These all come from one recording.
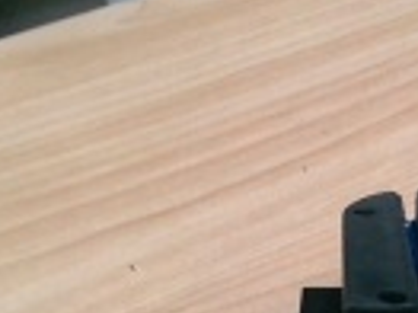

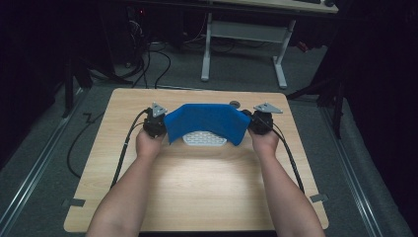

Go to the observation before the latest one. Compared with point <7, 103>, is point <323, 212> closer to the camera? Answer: Yes.
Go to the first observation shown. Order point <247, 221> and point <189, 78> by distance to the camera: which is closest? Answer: Point <247, 221>.
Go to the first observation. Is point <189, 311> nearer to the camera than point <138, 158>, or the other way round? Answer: Point <189, 311>.
